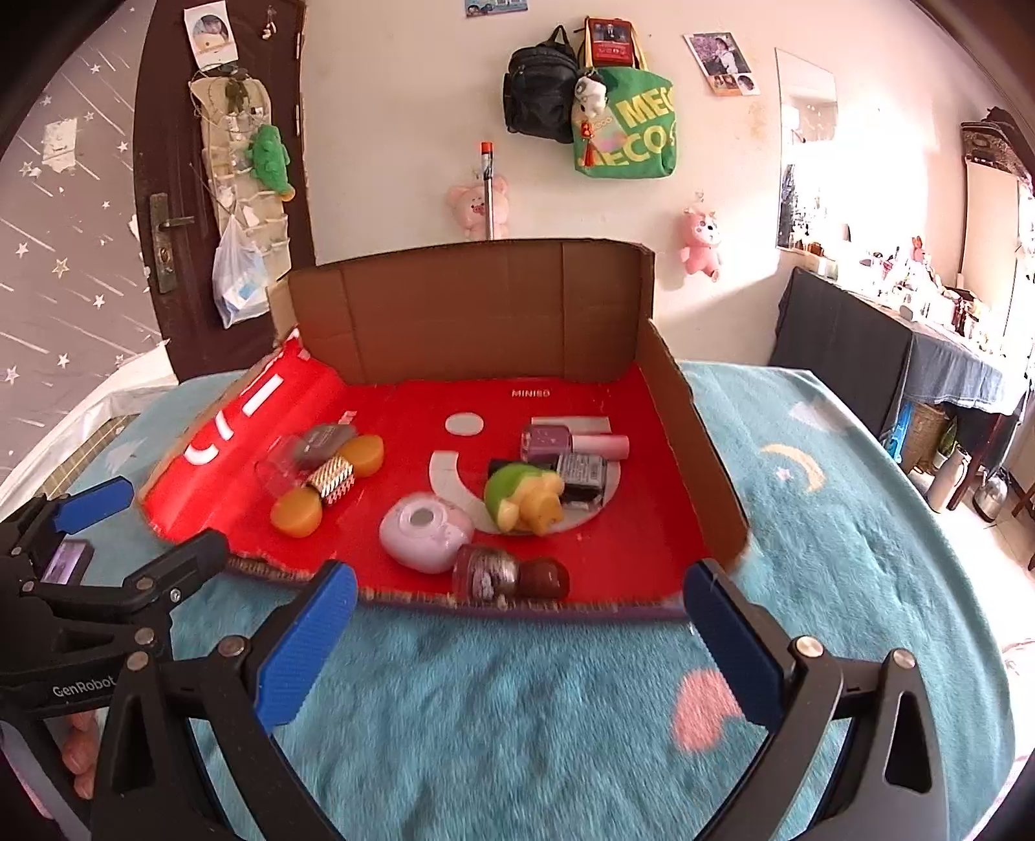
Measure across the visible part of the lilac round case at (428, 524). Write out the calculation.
Actual size ~ 4.3 cm
Opposite edges: (405, 566), (443, 500)
Size in the image = sqrt((443 - 405)**2 + (566 - 500)**2) = 76 px
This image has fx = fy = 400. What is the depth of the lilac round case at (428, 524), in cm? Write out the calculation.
Distance from the camera = focal length * actual size / size in the image = 400 * 4.3 / 76 = 22.6 cm
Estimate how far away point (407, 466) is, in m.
0.285
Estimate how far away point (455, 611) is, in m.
0.169
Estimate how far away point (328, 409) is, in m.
0.362
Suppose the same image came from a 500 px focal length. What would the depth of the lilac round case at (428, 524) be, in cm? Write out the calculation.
Distance from the camera = focal length * actual size / size in the image = 500 * 4.3 / 76 = 28.3 cm
